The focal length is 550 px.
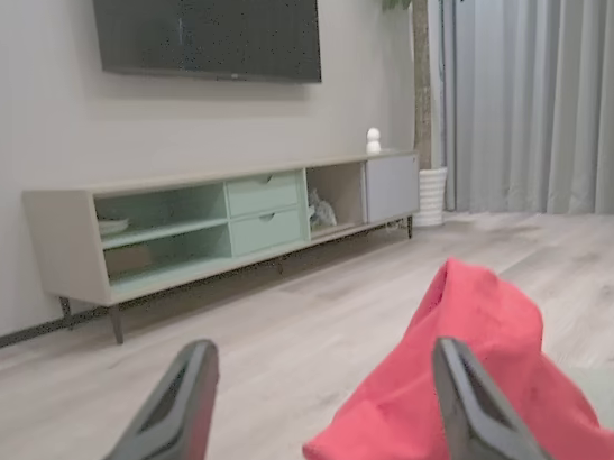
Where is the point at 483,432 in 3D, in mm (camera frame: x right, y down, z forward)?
(26, 30, 78)

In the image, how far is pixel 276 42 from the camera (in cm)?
263.6

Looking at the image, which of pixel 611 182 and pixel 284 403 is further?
pixel 611 182

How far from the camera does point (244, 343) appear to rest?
169.3cm

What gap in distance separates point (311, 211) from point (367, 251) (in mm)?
410

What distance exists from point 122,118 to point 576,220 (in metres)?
2.624

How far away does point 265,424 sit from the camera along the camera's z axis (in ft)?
3.882

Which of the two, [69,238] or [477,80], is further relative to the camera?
[477,80]

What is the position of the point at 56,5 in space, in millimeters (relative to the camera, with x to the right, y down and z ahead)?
(-841, -751, 1974)

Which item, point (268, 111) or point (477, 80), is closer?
point (268, 111)

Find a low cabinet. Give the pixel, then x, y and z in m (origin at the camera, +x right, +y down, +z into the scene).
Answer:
[219, 220], at (-0.326, -0.032, 2.092)

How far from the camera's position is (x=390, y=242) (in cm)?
306.7

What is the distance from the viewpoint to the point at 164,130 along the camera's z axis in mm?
2307

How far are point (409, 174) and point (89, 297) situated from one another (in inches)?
73.18

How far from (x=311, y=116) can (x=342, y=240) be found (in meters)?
0.721

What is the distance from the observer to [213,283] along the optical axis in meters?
2.490

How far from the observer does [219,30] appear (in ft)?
7.799

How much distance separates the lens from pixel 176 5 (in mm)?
2210
